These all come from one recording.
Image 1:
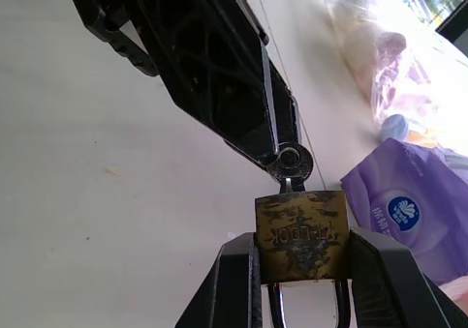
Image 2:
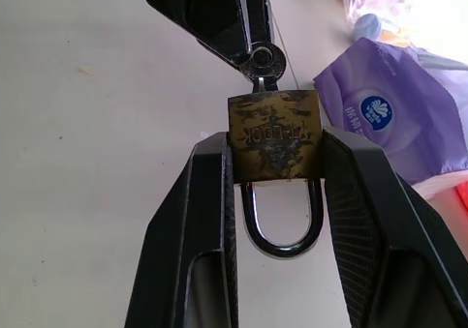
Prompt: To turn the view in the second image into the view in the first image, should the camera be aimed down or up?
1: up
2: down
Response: 1: up

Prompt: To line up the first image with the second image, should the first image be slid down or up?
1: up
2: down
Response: 1: up

